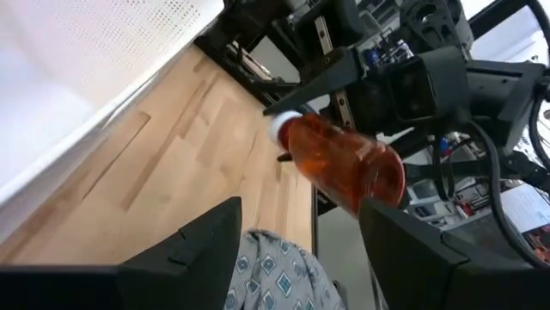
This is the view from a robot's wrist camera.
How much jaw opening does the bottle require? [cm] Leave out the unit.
3.4
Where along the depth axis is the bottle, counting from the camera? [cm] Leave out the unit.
12.9
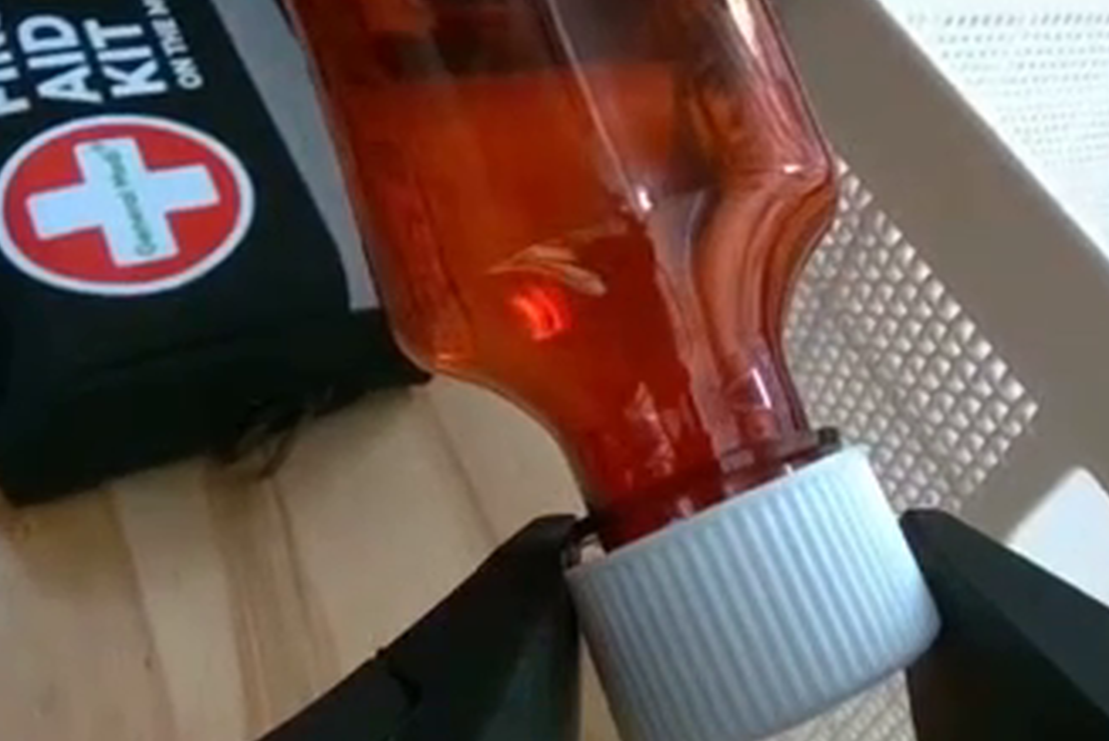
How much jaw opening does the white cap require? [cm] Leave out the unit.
1.8
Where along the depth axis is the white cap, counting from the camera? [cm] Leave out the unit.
8.6
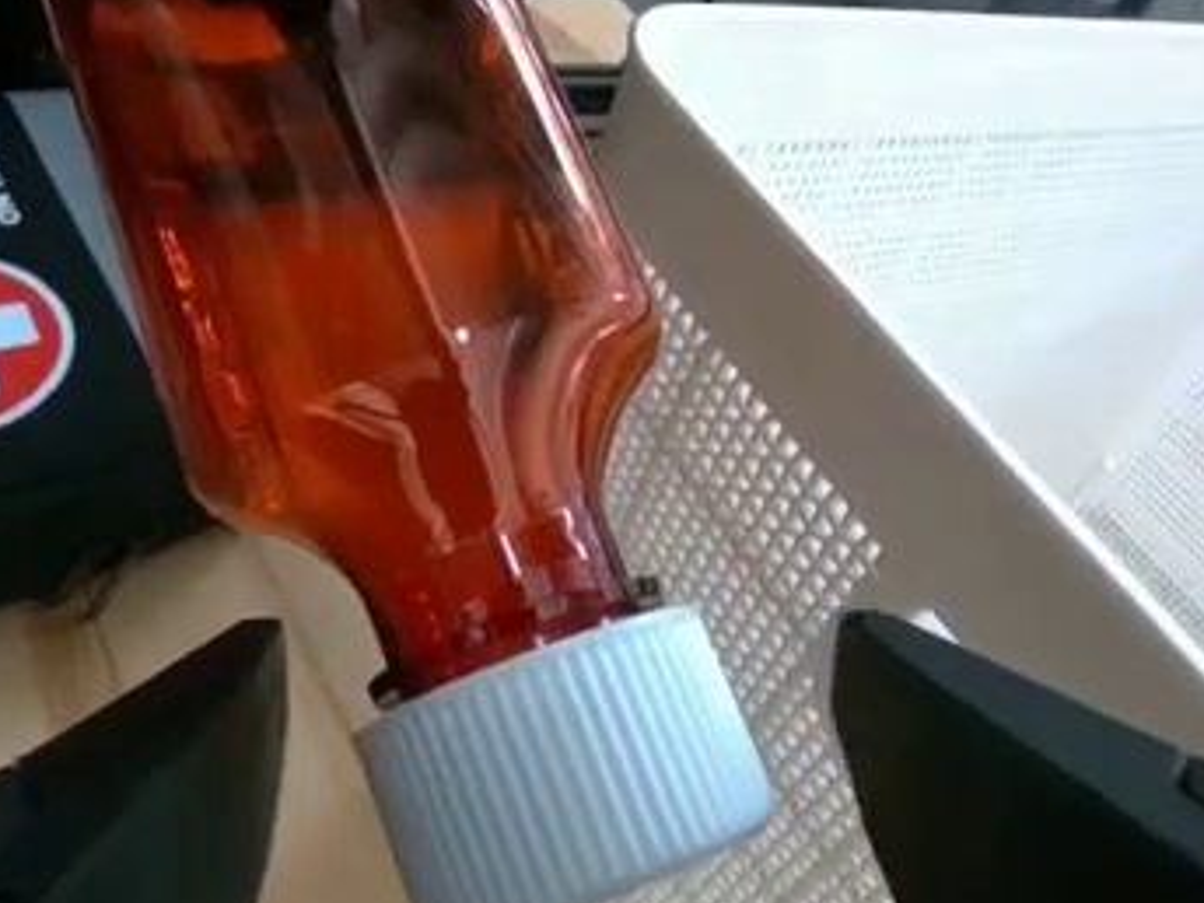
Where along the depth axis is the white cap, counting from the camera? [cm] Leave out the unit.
8.4
